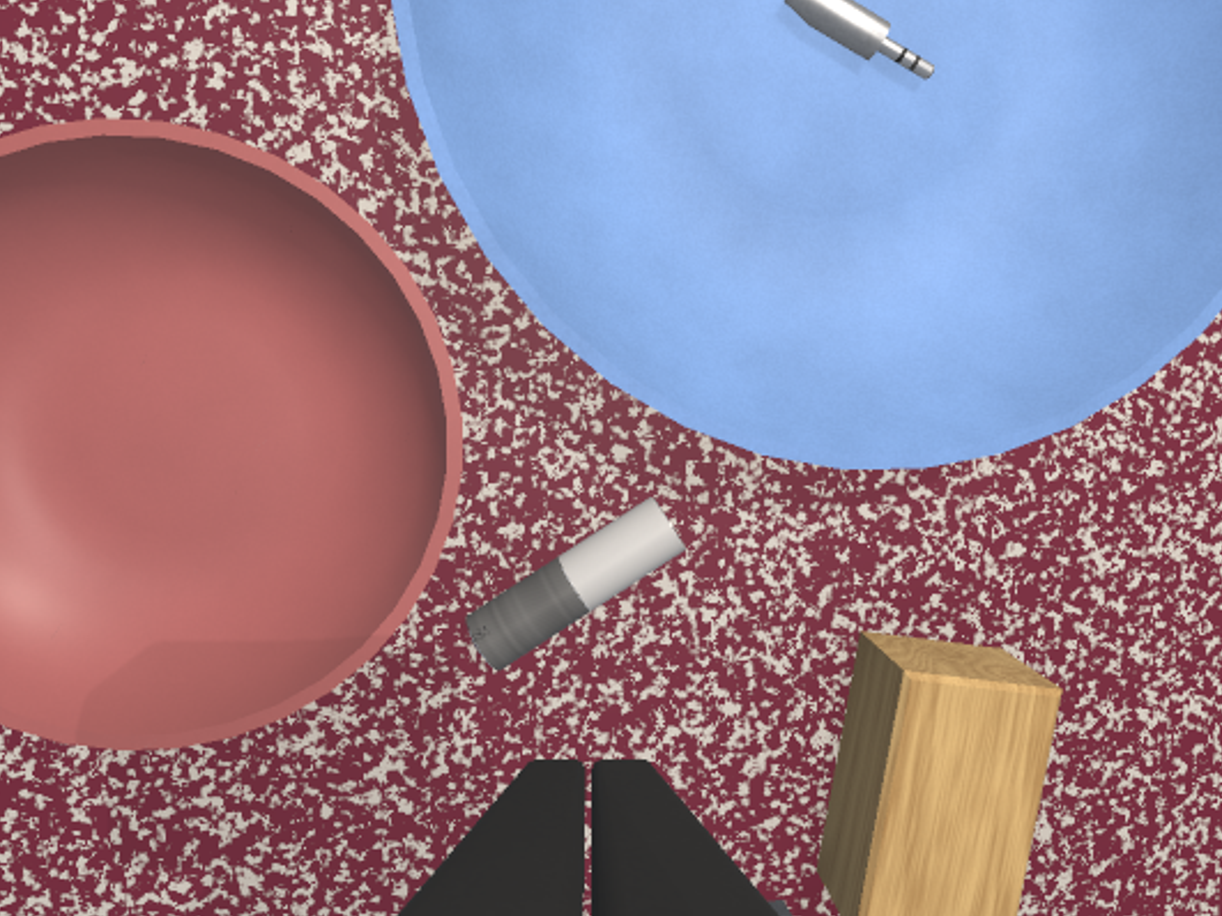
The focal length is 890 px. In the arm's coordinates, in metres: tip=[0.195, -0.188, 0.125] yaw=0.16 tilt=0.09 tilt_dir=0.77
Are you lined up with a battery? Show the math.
Battery: pixel (574, 585)
Spot straight below the gripper: (559, 585)
Gap right in the image: about 0.003 m
Gap up in the image: about 0.000 m
Image right, in the arm's axes = (cos(yaw), sin(yaw)) = (cos(0.16), sin(0.16)) = (0.987, 0.159)
Image up, in the arm's axes = (-sin(yaw), cos(yaw)) = (-0.159, 0.987)
Move = gap right * image right + gap up * image up = 0.003 * (0.987, 0.159) + 0.000 * (-0.159, 0.987) = (0.003, 0.000) m
Goal = tip + move = (0.195, -0.188) + (0.003, 0.000) = (0.198, -0.188) m
Length of the move = sqrt(0.003^2 + 0.000^2) = 0.003 m
Lined up (within 0.02 m)? 0.003 < 0.02, so yes
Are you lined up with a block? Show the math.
Block: pixel (935, 792)
Spot straight below the gripper: (559, 585)
Gap right in the image: about 0.081 m
Gap up in the image: about -0.043 m
Image right, in the arm's axes = (cos(yaw), sin(yaw)) = (cos(0.16), sin(0.16)) = (0.987, 0.159)
Image up, in the arm's axes = (-sin(yaw), cos(yaw)) = (-0.159, 0.987)
Move = gap right * image right + gap up * image up = 0.081 * (0.987, 0.159) + (-0.043) * (-0.159, 0.987) = (0.087, -0.030) m
Goal = tip + move = (0.195, -0.188) + (0.087, -0.030) = (0.282, -0.218) m
Length of the move = sqrt(0.087^2 + (-0.030)^2) = 0.092 m
Lined up (within 0.02 m)? 0.092 >= 0.02, so no
